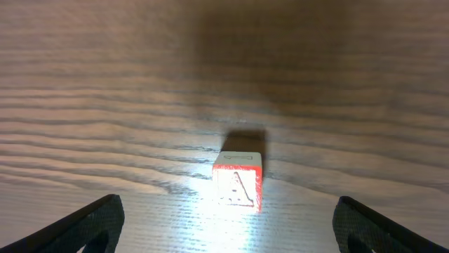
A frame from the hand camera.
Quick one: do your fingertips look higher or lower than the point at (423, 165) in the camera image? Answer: lower
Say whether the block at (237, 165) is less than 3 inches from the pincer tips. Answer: yep
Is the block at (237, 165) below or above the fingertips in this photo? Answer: above
